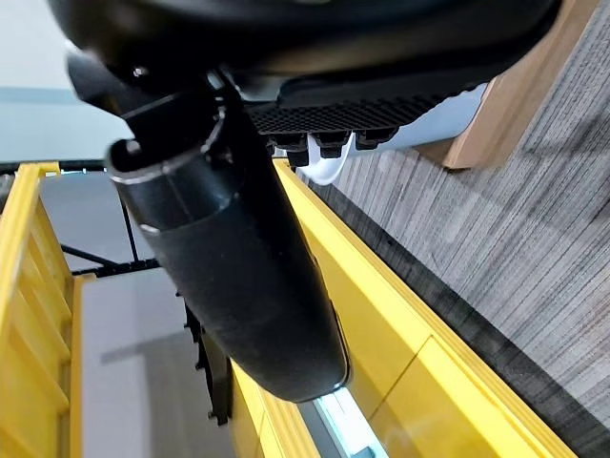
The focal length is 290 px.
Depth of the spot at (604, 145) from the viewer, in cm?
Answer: Looks like 46.0 cm.
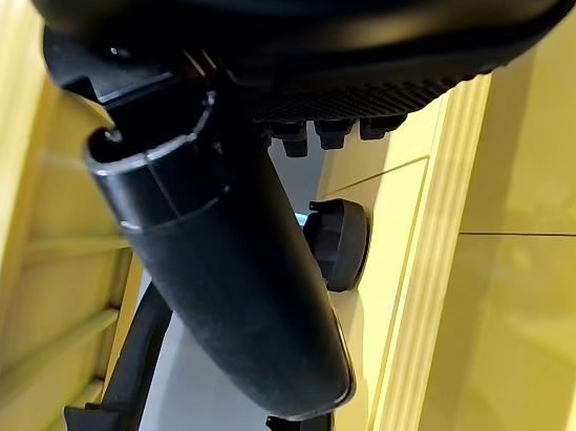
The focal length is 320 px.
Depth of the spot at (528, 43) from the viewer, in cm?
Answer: Looks like 5.0 cm.
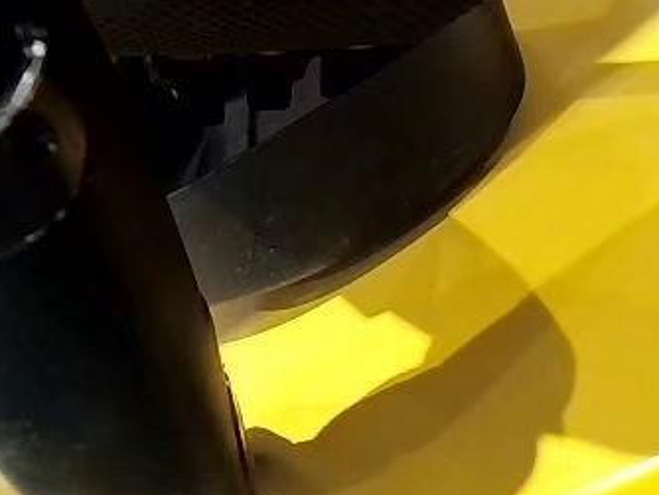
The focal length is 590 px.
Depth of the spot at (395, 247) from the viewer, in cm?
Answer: Looks like 12.9 cm.
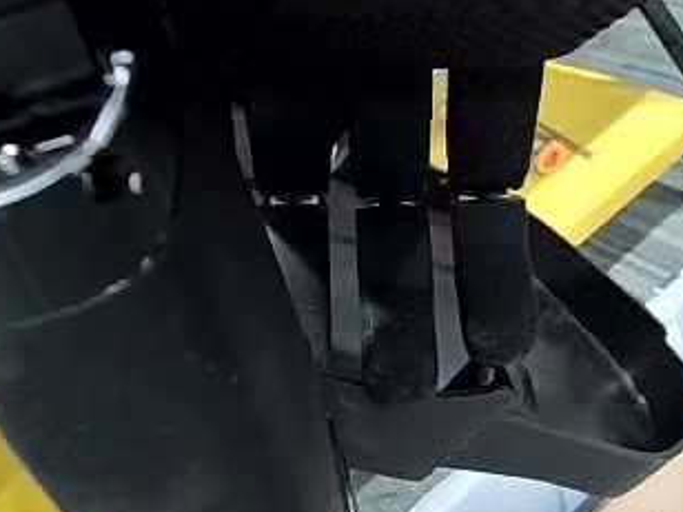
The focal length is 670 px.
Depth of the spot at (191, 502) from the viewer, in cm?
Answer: Looks like 7.5 cm.
